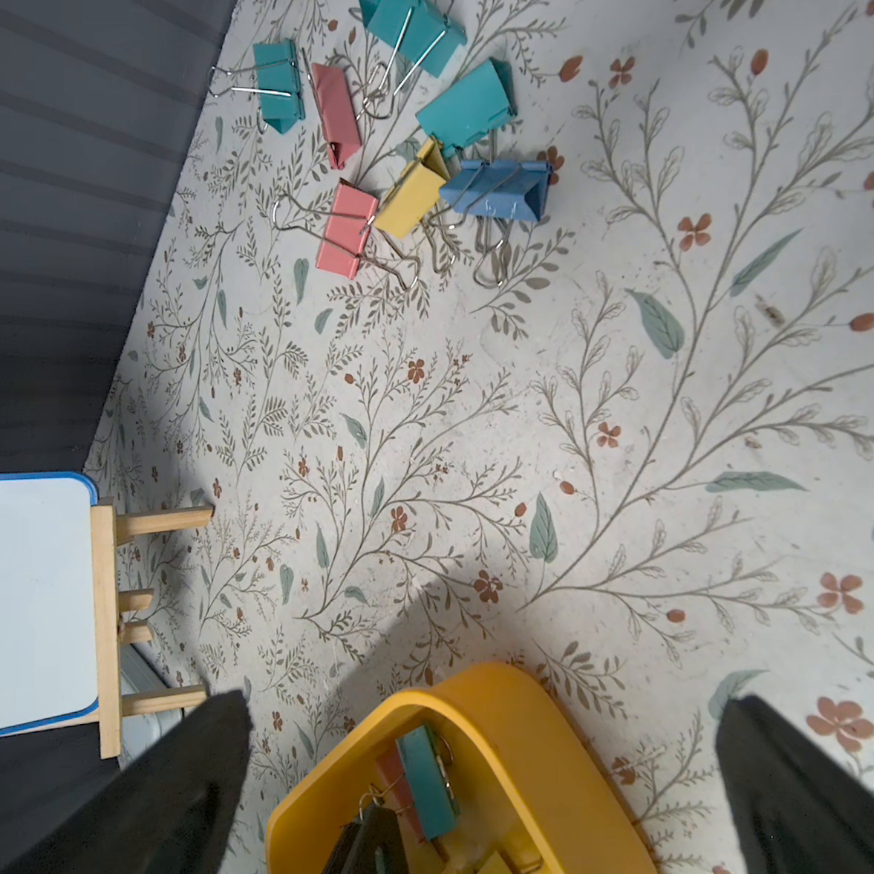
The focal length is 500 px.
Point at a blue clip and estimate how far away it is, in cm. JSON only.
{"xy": [503, 190], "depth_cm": 23.7}
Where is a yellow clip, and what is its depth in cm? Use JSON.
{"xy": [413, 196], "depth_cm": 27.3}
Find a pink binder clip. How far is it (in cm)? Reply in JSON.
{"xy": [329, 79], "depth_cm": 31.5}
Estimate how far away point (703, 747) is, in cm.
21.8
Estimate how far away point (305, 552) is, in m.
0.390
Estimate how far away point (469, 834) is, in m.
0.300
